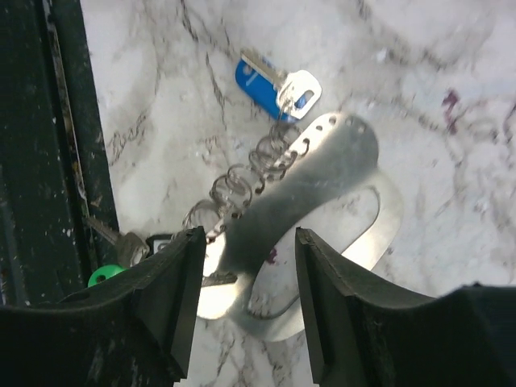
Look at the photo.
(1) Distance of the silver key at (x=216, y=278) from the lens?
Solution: Depth: 0.193 m.
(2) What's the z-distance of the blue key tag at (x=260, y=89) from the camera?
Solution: Approximately 0.185 m.
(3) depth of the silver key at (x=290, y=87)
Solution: Looks like 0.184 m.
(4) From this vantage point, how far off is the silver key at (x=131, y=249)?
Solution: I'd say 0.196 m.
